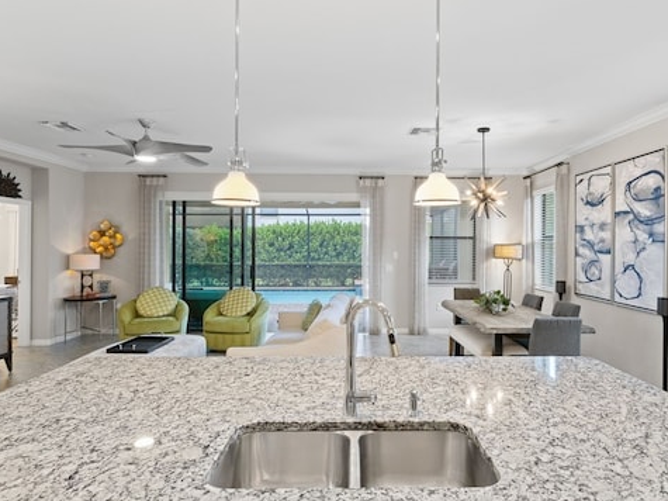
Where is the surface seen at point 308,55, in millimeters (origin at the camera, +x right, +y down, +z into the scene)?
(-165, -1298, 3106)

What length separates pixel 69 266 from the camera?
7143mm

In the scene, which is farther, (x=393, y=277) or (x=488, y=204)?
(x=393, y=277)

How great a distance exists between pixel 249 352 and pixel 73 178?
5.50 metres

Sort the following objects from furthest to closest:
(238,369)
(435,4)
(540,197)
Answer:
(540,197) > (435,4) > (238,369)

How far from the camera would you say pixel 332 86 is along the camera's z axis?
3.70 metres

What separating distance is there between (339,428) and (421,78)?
2.86 meters

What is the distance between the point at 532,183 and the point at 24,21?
21.1 feet

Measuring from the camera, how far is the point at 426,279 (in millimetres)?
7260

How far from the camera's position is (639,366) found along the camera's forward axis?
4.42 meters

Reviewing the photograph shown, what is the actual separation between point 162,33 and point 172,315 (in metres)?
4.24

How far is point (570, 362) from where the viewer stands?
76.6 inches

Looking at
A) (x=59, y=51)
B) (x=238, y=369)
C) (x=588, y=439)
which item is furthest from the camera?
(x=59, y=51)

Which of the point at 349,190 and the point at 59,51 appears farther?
the point at 349,190

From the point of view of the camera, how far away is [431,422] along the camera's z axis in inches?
51.0

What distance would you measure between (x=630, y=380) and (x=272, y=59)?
2.80 meters

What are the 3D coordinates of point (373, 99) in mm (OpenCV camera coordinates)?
(343, -1297, 3969)

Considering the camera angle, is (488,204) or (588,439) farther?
(488,204)

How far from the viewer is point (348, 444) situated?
1293 mm

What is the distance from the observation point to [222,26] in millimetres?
2730

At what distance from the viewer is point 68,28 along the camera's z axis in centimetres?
280

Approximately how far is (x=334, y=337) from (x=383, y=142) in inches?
120

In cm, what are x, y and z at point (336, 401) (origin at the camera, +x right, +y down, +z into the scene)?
(1, 48, 147)
